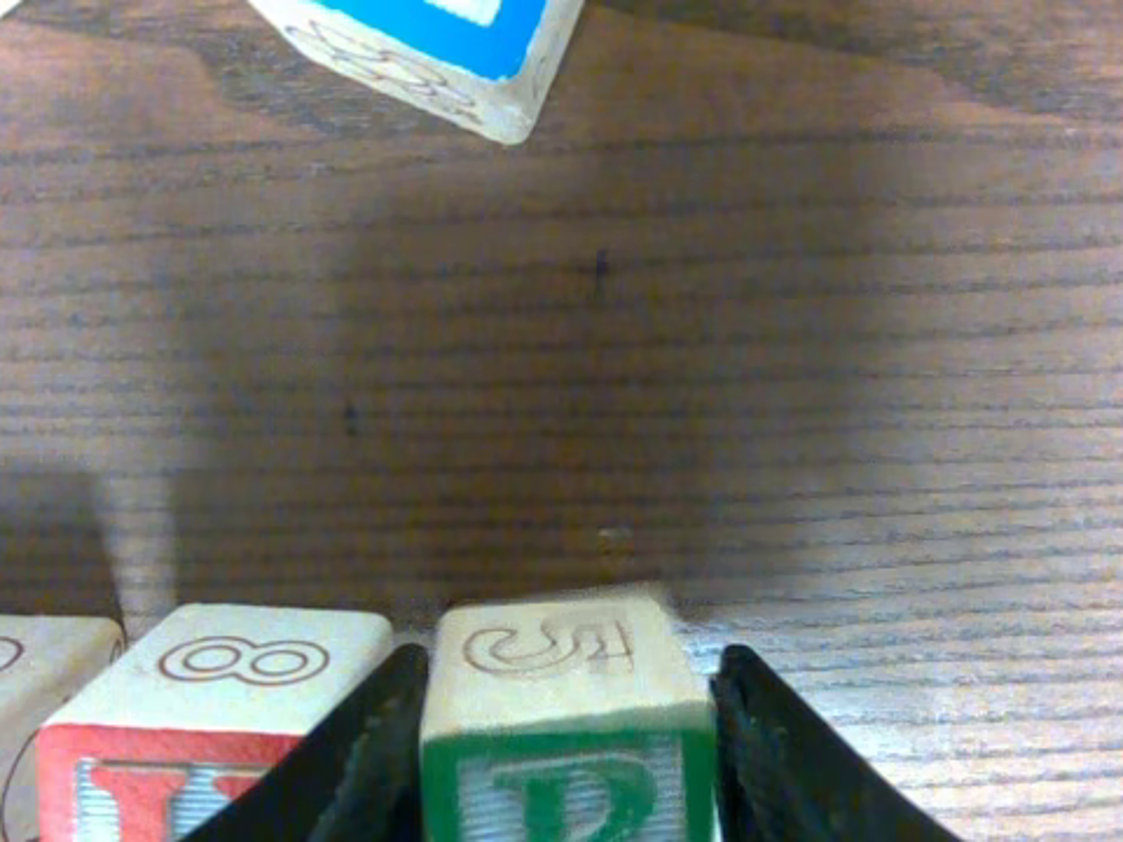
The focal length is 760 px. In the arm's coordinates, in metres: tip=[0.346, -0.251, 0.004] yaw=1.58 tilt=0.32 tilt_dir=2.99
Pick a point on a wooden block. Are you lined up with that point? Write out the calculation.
Wooden block: pixel (567, 737)
Going straight down, the gripper lands at: (557, 690)
Error right in the image: about 0.000 m
Error up in the image: about 0.007 m, after correcting for the viewing angle (in raw pixels, the point is below the landing spot)
Image right, in the arm's axes = (cos(yaw), sin(yaw)) = (cos(1.58), sin(1.58)) = (-0.009, 1.000)
Image up, in the arm's axes = (-sin(yaw), cos(yaw)) = (-1.000, -0.009)
Move = error right * image right + error up * image up = 0.000 * (-0.009, 1.000) + 0.007 * (-1.000, -0.009) = (-0.007, 0.000) m
New position = tip + move = (0.346, -0.251) + (-0.007, 0.000) = (0.339, -0.251) m
Distance to move = sqrt((-0.007)^2 + 0.000^2) = 0.007 m
Lined up (within 0.02 m)? 0.007 < 0.02, so yes
